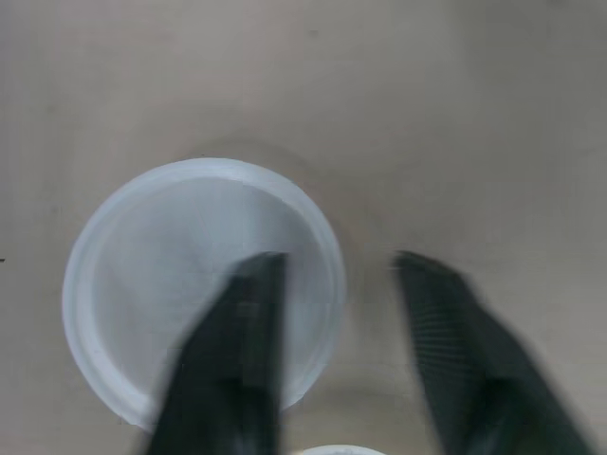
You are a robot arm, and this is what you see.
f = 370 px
**How far away from the viewer does the white lid @ <160, 283> sit? [cm] Number only.**
10

**Compute the depth of pixel <239, 345> in camera coordinates. [cm] Number only.**
6

**What depth does the camera see pixel <156, 227> at? [cm] Number only.**
10

**Could you estimate how far pixel <377, 366> is from the camera? [cm] Number only.**
10

